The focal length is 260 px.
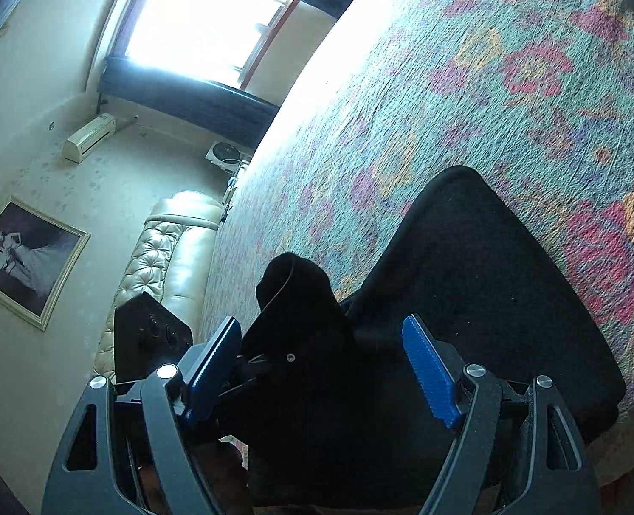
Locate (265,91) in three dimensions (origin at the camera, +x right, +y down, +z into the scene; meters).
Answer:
(-0.570, -1.814, 2.380)

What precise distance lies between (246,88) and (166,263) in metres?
2.116

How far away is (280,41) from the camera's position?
77.83 inches

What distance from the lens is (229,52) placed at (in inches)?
80.11

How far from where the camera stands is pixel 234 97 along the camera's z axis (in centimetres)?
224.7

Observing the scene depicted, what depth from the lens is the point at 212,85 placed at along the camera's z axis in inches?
82.86

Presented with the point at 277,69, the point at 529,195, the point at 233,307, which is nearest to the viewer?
the point at 529,195

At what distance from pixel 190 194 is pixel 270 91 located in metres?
1.510

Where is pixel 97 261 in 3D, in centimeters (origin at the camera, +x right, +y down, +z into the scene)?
(-157.9, 4.3, 136.9)

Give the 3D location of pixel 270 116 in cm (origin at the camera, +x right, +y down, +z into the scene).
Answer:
(-50.5, -150.3, 245.8)

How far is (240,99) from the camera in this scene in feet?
7.484

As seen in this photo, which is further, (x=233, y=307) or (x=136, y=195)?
(x=136, y=195)

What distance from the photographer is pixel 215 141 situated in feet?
8.615

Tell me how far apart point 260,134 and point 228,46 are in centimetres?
113.9

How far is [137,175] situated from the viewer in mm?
1958

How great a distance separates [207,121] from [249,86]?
0.604m

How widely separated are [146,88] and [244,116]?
4.255 ft

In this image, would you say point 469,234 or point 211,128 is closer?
point 469,234

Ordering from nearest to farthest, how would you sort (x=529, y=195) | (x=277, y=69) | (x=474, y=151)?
(x=529, y=195)
(x=474, y=151)
(x=277, y=69)

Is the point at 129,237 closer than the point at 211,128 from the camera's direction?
Yes

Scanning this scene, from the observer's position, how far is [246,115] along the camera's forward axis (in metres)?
2.432

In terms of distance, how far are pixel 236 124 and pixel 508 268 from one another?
9.787ft

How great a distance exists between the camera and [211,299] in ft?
3.533
